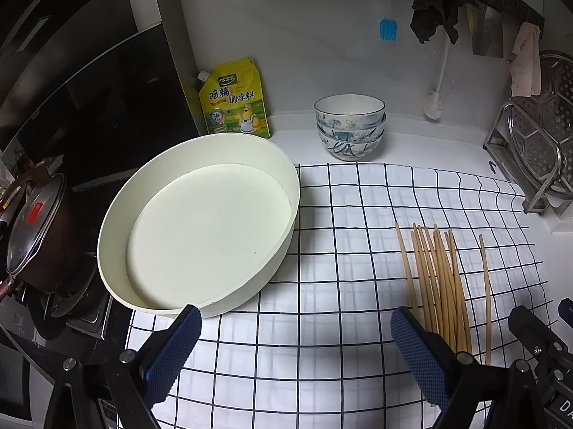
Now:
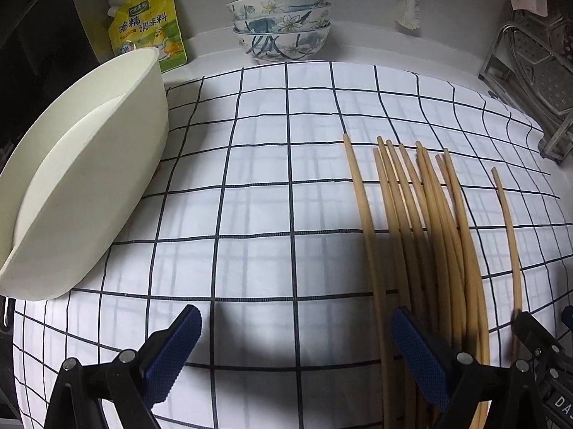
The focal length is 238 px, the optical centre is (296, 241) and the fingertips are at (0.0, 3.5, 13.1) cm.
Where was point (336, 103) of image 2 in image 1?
[389, 198]
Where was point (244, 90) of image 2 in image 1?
[332, 183]
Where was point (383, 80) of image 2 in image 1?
[416, 178]
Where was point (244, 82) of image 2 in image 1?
[331, 176]
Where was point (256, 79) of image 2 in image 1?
[339, 176]
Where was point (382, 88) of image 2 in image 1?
[415, 184]
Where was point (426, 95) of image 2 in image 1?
[442, 186]
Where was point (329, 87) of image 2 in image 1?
[384, 184]
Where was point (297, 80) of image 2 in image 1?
[365, 179]
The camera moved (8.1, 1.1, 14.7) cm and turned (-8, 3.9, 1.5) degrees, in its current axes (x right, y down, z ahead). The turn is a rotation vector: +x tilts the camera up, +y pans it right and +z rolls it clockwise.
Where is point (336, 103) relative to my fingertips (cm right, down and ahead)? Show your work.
Match in image 1: (389, 198)
Lens distortion: too large to triangulate
Depth by eye ≈ 19.5 cm
Right of the camera ≈ 3.8 cm
Down from the camera ≈ -13.0 cm
From the fingertips = (right, down, depth) - fingertips = (3.8, -13.0, 19.5) - (0.0, 3.5, 13.1) = (3.8, -16.5, 6.4) cm
Between the fingers? no
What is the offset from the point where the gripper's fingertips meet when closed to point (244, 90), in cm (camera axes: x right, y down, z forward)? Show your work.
Match in image 1: (332, 183)
Lens distortion: too large to triangulate
Depth by eye ≈ 20.0 cm
Right of the camera ≈ -5.2 cm
Down from the camera ≈ -15.2 cm
From the fingertips = (right, down, depth) - fingertips = (-5.2, -15.2, 20.0) - (0.0, 3.5, 13.1) = (-5.2, -18.7, 6.9) cm
Between the fingers? no
